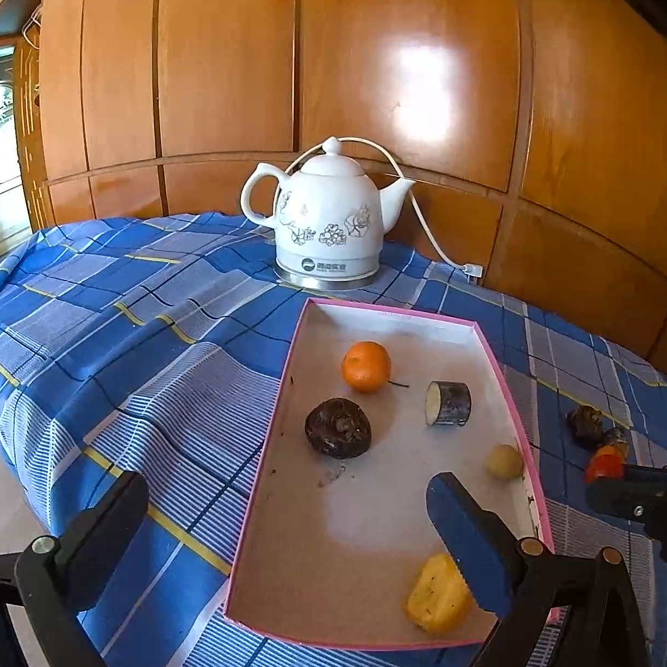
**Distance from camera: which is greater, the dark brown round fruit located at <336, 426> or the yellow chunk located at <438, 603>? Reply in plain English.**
From the camera's viewpoint, the farther of the dark brown round fruit located at <336, 426> and the yellow chunk located at <438, 603> is the dark brown round fruit.

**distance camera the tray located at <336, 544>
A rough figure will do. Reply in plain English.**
The distance between the lens and the tray located at <336, 544> is 18 centimeters.

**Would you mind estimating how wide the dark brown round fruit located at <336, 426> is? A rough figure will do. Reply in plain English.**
The dark brown round fruit located at <336, 426> is approximately 4 centimeters in width.

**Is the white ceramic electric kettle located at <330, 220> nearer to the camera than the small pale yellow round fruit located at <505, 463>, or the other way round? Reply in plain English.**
Between the small pale yellow round fruit located at <505, 463> and the white ceramic electric kettle located at <330, 220>, the one closer to the camera is the small pale yellow round fruit.

